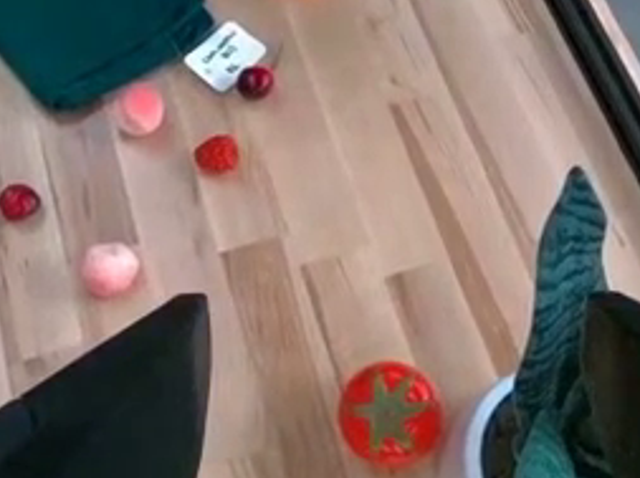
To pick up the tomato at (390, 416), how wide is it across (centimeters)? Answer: Close to 5 cm.
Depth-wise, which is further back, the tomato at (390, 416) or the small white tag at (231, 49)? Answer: I'd go with the small white tag.
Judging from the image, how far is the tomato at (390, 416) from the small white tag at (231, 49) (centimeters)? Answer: Somewhere around 27 cm.
